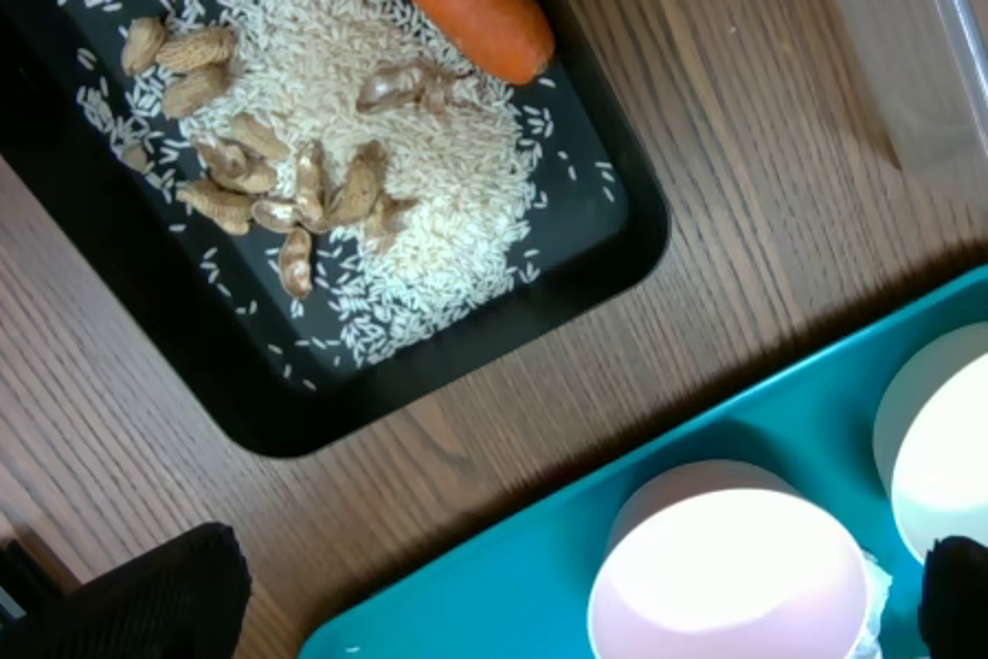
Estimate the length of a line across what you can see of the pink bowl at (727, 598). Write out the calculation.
Physical span ≈ 11.6 cm
Opposite edges: (596, 583), (866, 583)
Span in pixels = 866 - 596 = 270 px
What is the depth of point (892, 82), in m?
0.277
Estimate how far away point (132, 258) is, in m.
0.262
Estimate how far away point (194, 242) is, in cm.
28.1
